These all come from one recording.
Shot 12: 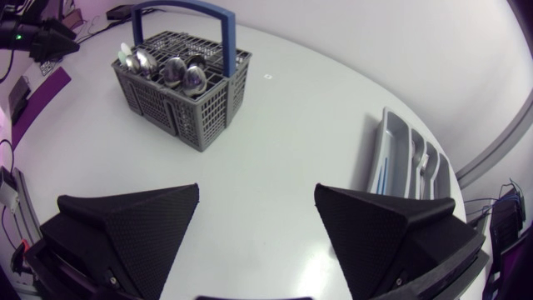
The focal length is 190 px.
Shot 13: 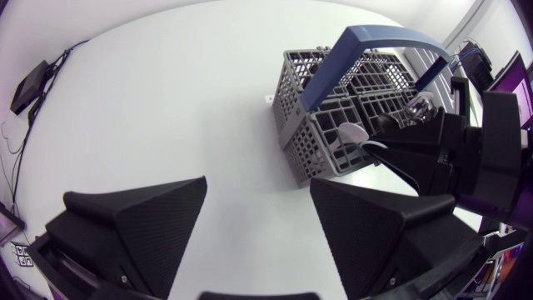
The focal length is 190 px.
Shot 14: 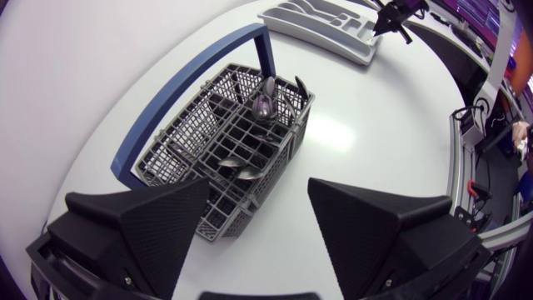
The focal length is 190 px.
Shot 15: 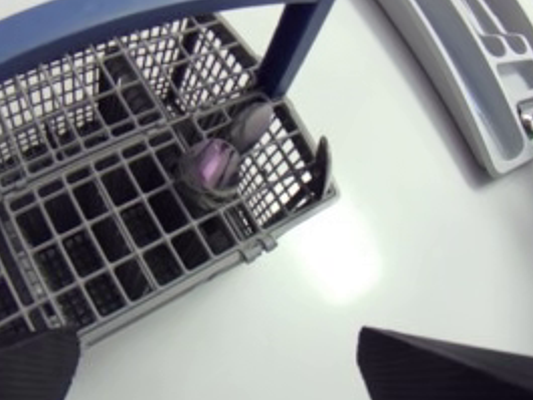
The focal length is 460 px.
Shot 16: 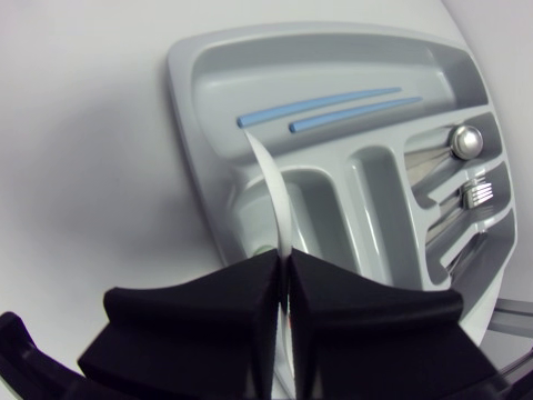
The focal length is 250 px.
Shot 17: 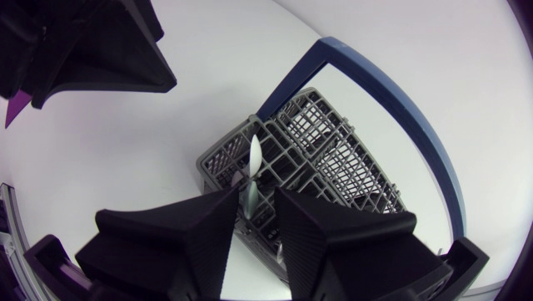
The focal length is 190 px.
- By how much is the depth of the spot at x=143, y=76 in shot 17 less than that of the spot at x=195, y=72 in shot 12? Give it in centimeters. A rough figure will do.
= 12
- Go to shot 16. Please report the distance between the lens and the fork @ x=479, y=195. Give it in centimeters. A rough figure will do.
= 24
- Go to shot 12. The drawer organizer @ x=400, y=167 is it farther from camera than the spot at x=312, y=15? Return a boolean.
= false
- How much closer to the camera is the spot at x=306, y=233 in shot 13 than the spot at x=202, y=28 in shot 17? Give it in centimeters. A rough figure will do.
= 13
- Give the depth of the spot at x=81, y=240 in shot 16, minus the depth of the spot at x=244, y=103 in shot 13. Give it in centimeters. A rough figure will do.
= -18
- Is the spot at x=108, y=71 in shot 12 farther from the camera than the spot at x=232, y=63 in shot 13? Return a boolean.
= true
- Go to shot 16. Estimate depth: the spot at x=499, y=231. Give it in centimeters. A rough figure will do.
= 24
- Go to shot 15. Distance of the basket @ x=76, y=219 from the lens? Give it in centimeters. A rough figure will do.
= 20
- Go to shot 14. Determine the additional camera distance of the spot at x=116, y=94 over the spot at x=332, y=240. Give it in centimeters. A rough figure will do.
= 38
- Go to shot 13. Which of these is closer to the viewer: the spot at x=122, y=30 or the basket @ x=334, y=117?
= basket @ x=334, y=117
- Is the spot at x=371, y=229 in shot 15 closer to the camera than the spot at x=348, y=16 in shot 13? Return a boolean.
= true
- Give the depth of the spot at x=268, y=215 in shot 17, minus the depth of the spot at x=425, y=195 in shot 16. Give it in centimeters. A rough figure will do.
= -6
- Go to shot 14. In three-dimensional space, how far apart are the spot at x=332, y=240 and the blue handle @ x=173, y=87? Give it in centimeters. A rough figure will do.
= 15
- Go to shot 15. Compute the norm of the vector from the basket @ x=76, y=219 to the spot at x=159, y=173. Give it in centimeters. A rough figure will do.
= 5
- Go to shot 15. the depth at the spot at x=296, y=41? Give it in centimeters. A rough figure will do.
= 20
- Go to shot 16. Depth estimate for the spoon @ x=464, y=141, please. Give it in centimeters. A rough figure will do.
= 23
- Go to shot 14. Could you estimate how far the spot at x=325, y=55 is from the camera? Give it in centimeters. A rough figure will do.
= 46
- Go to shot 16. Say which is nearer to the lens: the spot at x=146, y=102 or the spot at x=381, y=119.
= spot at x=146, y=102
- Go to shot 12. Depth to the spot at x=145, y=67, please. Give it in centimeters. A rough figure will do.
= 21
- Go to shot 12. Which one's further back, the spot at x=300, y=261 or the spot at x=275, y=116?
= spot at x=275, y=116
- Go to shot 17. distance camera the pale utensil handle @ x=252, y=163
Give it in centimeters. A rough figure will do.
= 12
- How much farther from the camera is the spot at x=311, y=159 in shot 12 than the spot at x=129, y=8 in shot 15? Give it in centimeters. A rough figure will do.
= 22
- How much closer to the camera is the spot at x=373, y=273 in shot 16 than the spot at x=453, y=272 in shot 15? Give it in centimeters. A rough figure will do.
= 23
